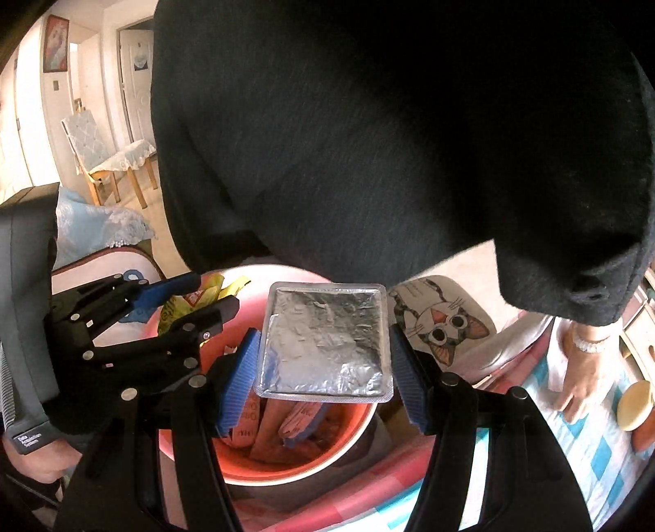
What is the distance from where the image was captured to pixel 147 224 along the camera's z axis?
1.836 feet

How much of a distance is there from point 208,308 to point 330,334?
76 millimetres

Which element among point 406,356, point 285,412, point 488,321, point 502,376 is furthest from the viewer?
point 488,321

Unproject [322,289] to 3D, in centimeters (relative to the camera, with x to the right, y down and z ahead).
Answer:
(-0.1, 1.1, 12.5)

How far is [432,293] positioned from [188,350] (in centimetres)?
54.2

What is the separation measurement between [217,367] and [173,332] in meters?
0.036

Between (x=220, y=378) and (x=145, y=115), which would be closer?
(x=220, y=378)

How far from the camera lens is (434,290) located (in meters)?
0.547

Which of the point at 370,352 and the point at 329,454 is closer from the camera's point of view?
the point at 370,352

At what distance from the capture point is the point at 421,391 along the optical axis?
0.069m

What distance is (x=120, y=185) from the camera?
174.8 centimetres

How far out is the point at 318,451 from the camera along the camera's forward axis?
9.64 inches

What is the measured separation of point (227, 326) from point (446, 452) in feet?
0.944

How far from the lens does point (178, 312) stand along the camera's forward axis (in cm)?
12.6

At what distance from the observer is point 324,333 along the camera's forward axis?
0.360 feet

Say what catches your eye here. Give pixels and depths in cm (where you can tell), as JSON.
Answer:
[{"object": "flat square foil tray", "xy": [323, 339], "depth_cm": 10.8}, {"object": "blue-and-white checked tabletop", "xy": [589, 446]}]

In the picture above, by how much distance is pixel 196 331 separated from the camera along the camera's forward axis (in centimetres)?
10.8

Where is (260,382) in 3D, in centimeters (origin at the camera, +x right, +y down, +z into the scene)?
(-2.7, 4.9, 9.7)
